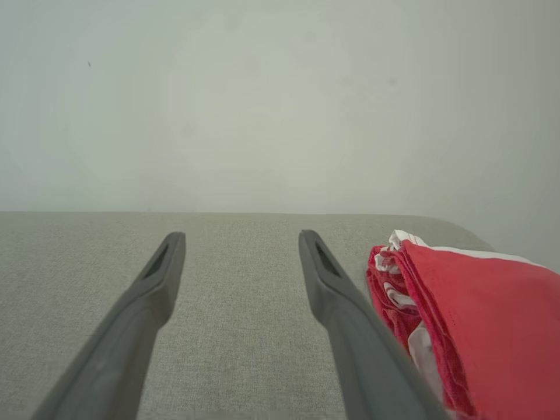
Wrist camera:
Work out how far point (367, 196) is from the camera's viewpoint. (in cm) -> Approx. 63.7 cm
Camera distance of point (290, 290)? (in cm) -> Approx. 29.4 cm
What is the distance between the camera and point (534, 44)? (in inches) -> Approx. 20.8 in
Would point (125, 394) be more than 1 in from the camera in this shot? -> Yes
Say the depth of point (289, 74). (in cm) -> Approx. 54.1 cm
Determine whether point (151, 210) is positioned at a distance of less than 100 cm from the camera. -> Yes
